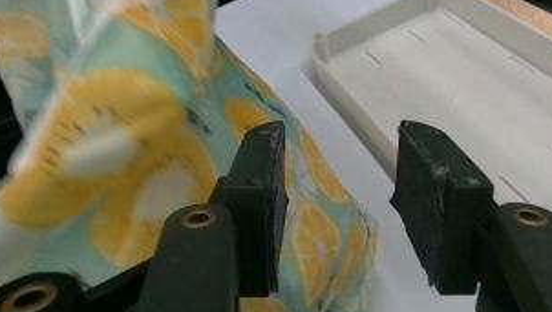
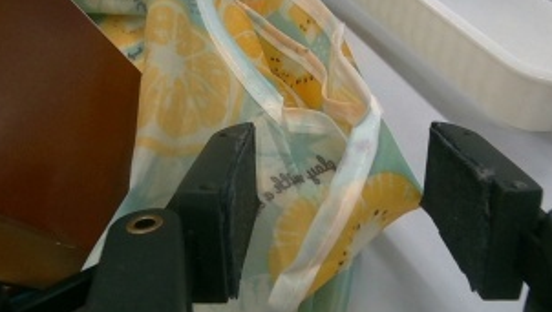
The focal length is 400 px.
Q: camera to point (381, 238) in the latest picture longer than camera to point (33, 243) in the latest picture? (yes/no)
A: Yes.
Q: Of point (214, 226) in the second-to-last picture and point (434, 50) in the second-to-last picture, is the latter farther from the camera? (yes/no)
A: Yes.
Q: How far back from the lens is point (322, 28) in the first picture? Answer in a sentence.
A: Measured from the camera, point (322, 28) in the first picture is 21.6 inches away.
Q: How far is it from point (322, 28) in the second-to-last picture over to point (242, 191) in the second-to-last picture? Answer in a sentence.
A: From point (322, 28) in the second-to-last picture to point (242, 191) in the second-to-last picture it is 20.3 inches.
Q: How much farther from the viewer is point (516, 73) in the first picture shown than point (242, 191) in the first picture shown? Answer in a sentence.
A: The distance from the camera to point (516, 73) in the first picture shown exceeds that to point (242, 191) in the first picture shown by 12.5 inches.
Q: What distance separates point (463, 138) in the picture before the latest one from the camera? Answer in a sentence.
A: Point (463, 138) in the picture before the latest one is at a depth of 14.4 inches.
